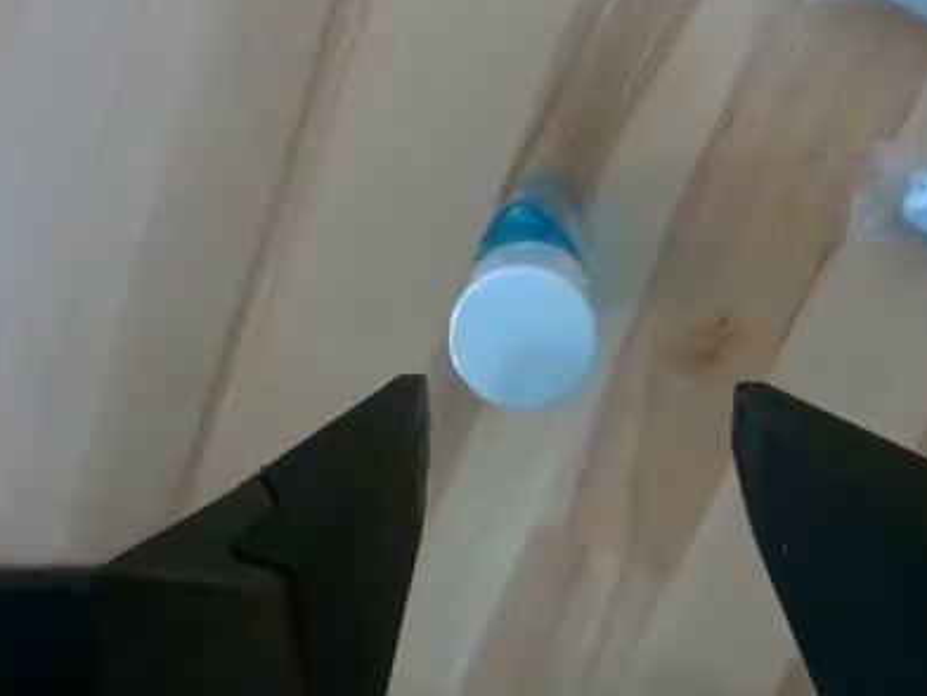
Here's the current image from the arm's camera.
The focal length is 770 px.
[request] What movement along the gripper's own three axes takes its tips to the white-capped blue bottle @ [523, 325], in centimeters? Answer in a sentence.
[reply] Head 0.8 centimeters to the left, 1.0 centimeters up and 0.8 centimeters forward.
